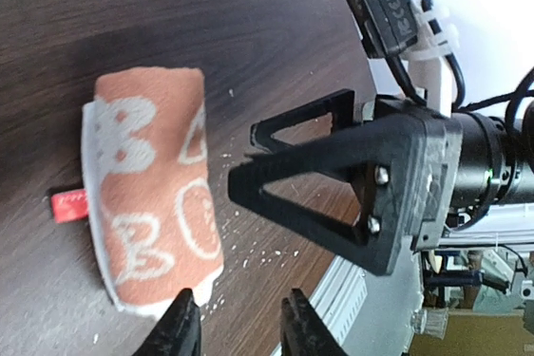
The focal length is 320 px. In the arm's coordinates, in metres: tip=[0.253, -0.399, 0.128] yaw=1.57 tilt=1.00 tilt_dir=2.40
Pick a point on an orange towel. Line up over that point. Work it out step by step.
Orange towel: at (159, 230)
Going straight down, the gripper lands at: (123, 266)
Offset right in the picture: about 0.013 m
Offset up in the picture: about 0.021 m
Picture right, in the arm's axes = (cos(yaw), sin(yaw)) = (cos(1.57), sin(1.57)) = (0.001, 1.000)
Picture up, in the arm's axes = (-sin(yaw), cos(yaw)) = (-1.000, 0.001)
Move = offset right * picture right + offset up * picture up = 0.013 * (0.001, 1.000) + 0.021 * (-1.000, 0.001) = (-0.021, 0.013) m
Goal = tip + move = (0.253, -0.399) + (-0.021, 0.013) = (0.232, -0.386) m
Length of the move = sqrt((-0.021)^2 + 0.013^2) = 0.025 m
Lined up before moving (within 0.02 m)? 0.025 >= 0.02, so no
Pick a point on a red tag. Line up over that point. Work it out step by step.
Red tag: at (70, 206)
Going straight down, the gripper lands at: (123, 266)
Offset right in the picture: about -0.021 m
Offset up in the picture: about 0.030 m
Picture right, in the arm's axes = (cos(yaw), sin(yaw)) = (cos(1.57), sin(1.57)) = (0.001, 1.000)
Picture up, in the arm's axes = (-sin(yaw), cos(yaw)) = (-1.000, 0.001)
Move = offset right * picture right + offset up * picture up = -0.021 * (0.001, 1.000) + 0.030 * (-1.000, 0.001) = (-0.030, -0.021) m
Goal = tip + move = (0.253, -0.399) + (-0.030, -0.021) = (0.223, -0.420) m
Length of the move = sqrt((-0.030)^2 + (-0.021)^2) = 0.037 m
Lined up before moving (within 0.02 m)? 0.037 >= 0.02, so no
